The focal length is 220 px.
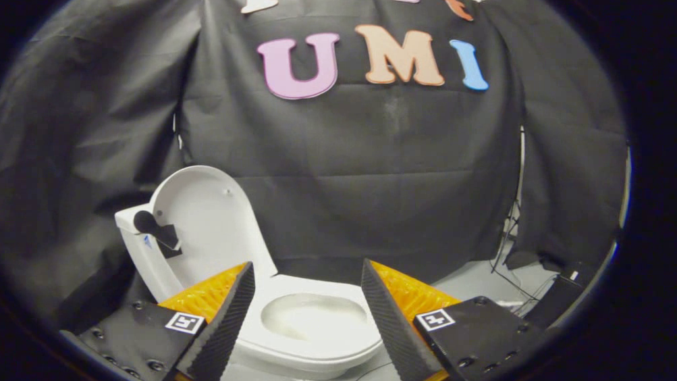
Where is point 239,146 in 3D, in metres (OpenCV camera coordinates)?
(-0.366, -0.185, 0.749)

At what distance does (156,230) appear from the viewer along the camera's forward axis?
0.30m

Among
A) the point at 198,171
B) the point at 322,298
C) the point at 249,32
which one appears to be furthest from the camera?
the point at 249,32

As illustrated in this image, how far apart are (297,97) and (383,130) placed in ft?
1.11

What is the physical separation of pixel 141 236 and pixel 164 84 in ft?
2.14

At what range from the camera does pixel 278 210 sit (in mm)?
799

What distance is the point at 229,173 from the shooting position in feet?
2.51

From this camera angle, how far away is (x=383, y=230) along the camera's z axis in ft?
2.71

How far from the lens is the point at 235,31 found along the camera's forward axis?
0.63 m

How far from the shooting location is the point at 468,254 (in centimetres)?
94.2

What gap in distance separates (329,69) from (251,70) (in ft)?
1.00

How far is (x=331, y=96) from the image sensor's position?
0.72 meters

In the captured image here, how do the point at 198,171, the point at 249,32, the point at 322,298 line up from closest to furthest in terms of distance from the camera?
1. the point at 198,171
2. the point at 322,298
3. the point at 249,32

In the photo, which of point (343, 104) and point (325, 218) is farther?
point (325, 218)

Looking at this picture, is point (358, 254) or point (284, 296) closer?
point (284, 296)

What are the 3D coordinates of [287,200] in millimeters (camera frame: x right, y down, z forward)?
(-187, 42, 793)

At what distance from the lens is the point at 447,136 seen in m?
0.77

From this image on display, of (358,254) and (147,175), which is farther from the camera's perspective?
(358,254)

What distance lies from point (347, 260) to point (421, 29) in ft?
3.85

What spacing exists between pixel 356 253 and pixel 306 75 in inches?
31.39

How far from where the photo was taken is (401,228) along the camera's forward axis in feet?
2.73

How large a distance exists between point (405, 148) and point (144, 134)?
36.37 inches

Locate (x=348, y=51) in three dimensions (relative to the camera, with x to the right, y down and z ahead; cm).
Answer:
(5.6, -59.1, 66.9)
